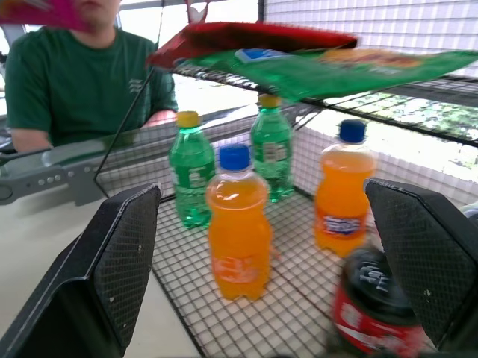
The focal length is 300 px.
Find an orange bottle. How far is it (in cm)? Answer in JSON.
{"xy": [240, 235], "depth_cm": 25.6}
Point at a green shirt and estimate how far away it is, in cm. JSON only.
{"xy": [72, 91], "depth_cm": 78.2}
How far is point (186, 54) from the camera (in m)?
0.244
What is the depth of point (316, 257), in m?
0.343
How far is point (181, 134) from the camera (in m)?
0.359
